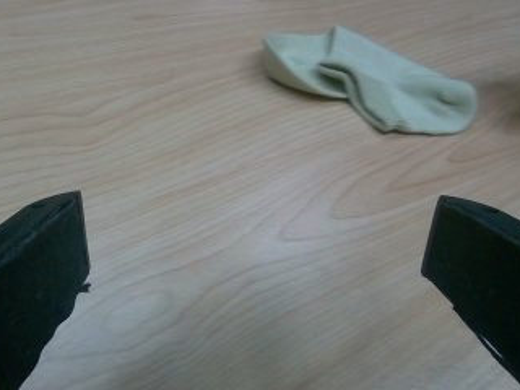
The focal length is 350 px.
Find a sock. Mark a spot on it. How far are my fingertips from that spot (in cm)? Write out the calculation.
Where the fingertips would meet: pixel (252, 218), depth ≈ 11.4 cm
Sock: pixel (333, 65), depth ≈ 22.4 cm
Forward = object depth − fingertip depth = 22.4 − 11.4 = 11.0 cm
Right of the fingertips ≈ 6.1 cm
Down from the fingertips ≈ -9.0 cm
Total distance = √(forward² + right² + down²) = √(11.0² + 6.1² + (-9.0)²) = 15.5 cm
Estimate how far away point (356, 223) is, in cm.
16.2
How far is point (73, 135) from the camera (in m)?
0.186
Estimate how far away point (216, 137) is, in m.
0.194
